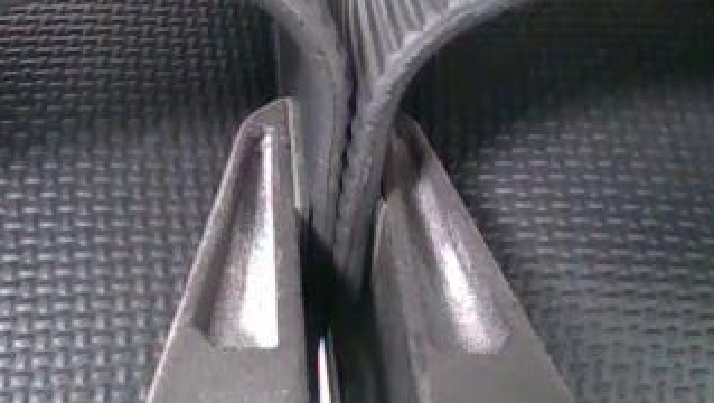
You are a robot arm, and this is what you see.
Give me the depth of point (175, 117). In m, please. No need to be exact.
~0.17 metres

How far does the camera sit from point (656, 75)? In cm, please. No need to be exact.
~19 centimetres

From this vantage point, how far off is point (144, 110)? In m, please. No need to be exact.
~0.17 metres

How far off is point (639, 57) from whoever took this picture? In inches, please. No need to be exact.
~8 inches

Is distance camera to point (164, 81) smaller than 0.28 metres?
yes

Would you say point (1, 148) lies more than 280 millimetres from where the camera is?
no

